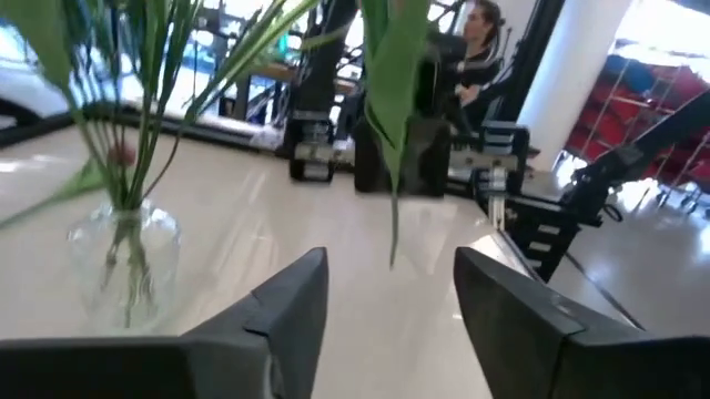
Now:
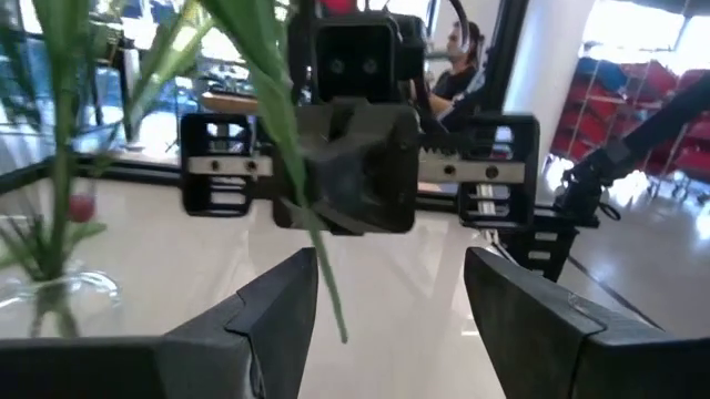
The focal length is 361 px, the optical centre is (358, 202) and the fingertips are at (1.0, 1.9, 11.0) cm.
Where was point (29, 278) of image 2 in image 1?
[112, 207]
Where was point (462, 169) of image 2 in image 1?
[476, 160]
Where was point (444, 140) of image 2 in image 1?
[467, 139]
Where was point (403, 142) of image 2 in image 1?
[441, 146]
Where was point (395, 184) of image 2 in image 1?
[433, 172]
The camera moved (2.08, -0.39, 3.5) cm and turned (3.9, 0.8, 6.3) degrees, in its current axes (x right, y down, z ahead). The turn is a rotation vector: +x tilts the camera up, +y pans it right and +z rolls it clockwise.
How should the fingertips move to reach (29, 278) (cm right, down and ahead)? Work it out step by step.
Same point in image 1: (112, 207)
Lens distortion: small
Corrected for the turn = (112, 207) rotated by (-3.9, -0.8, -6.3) degrees = (107, 259)
Disparity in x = 107 - 29 = 78 px
Pixels from centre = 107 - 358 = -251 px
Depth = (focal length * move right - pixels from centre * move ahead) / disparity = (361 * 2.08 - (-251) * 3.5) / 78 = (750.88 - (-878.5)) / 78 = 1629.38 / 78 = 20.9 cm
Right of the camera: about -19.4 cm
Down from the camera: about 4.5 cm
Offset = (right, down, depth) - fingertips = (-19.4, 4.5, 20.9) - (1.0, 1.9, 11.0) = (-20.4, 2.6, 9.9) cm
If I closed now, would that point be between the fingertips? no
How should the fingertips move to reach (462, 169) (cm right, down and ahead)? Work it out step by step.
Same point in image 1: (476, 160)
Lens distortion: small
Corrected for the turn = (476, 160) rotated by (-3.9, -0.8, -6.3) degrees = (466, 173)
Disparity in x = 466 - 462 = 4 px, too small to triangulate
Estimated depth: about 18.2 cm
Right of the camera = (x - centre x) * depth / focal length = (462 - 358) * 18.2 / 361 = 5.2 cm
Down from the camera = (y - centre y) * depth / focal length = (169 - 202) * 18.2 / 361 = -1.7 cm
Offset = (right, down, depth) - fingertips = (5.2, -1.7, 18.2) - (1.0, 1.9, 11.0) = (4.2, -3.6, 7.2) cm
If I closed now, would that point be between the fingertips? no
